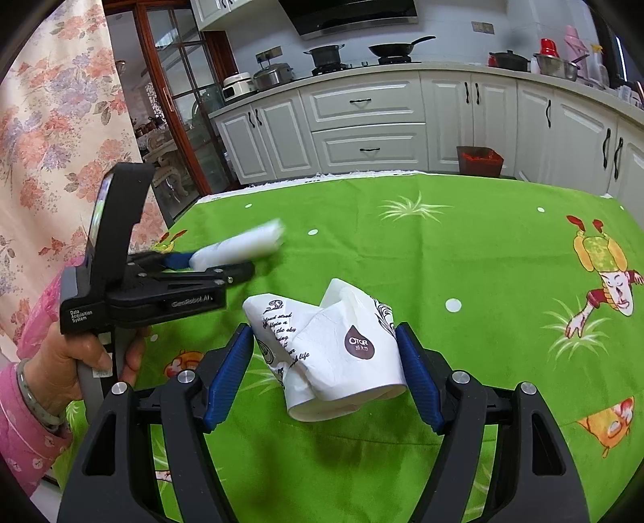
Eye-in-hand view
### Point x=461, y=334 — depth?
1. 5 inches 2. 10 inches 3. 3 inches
1.

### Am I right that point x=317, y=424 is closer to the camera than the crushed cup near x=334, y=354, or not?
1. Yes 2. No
2.

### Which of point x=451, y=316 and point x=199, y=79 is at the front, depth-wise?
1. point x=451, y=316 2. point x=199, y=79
1.

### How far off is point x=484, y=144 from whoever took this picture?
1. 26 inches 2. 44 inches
2.

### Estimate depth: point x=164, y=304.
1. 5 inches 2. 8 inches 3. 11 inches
1.

